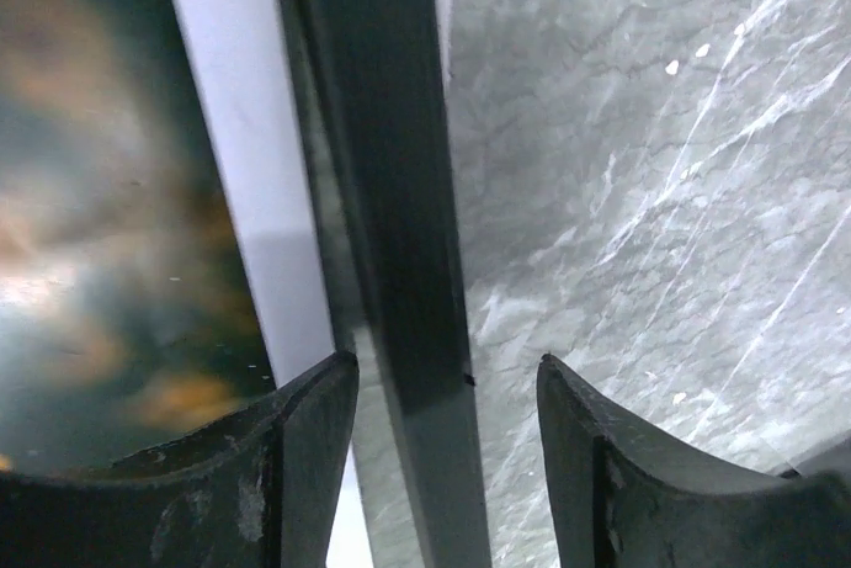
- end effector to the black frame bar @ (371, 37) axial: 34 mm
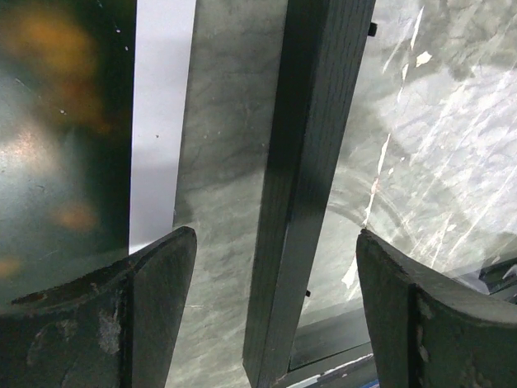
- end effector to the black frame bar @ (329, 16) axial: 29 mm
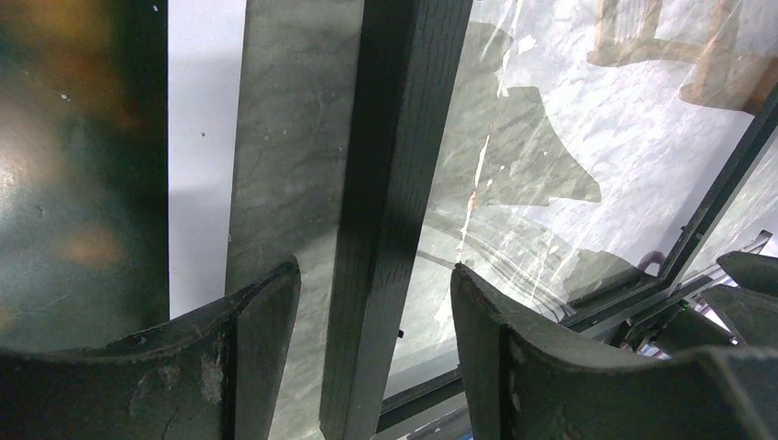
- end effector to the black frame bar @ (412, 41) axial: 24 mm
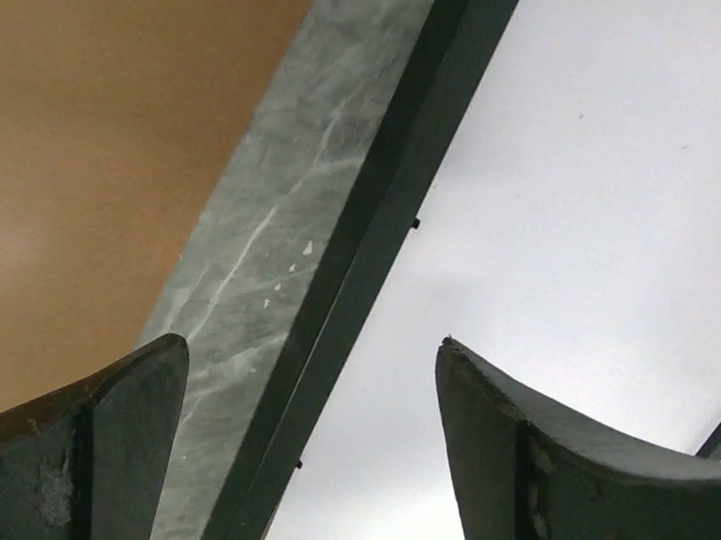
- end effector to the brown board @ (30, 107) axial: 73 mm
